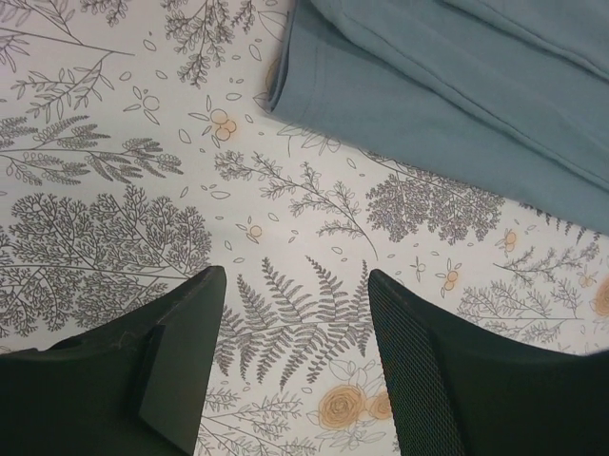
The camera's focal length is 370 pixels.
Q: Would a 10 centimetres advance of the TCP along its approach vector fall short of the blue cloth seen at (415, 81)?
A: Yes
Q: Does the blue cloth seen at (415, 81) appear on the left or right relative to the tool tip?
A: Right
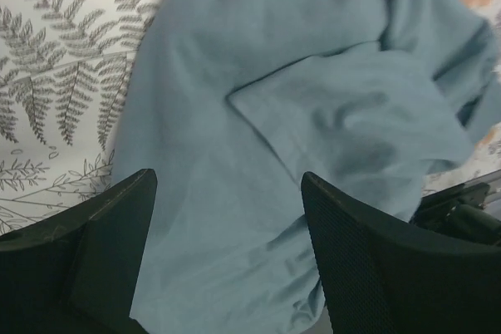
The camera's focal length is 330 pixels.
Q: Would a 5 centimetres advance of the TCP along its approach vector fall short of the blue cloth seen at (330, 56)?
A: Yes
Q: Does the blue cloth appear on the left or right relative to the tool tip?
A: Right
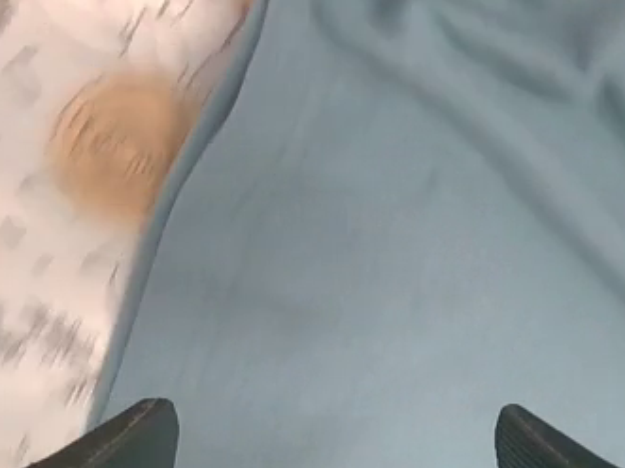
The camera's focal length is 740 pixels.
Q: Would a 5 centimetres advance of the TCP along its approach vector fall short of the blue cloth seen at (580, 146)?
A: Yes
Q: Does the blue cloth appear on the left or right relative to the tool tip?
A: Right
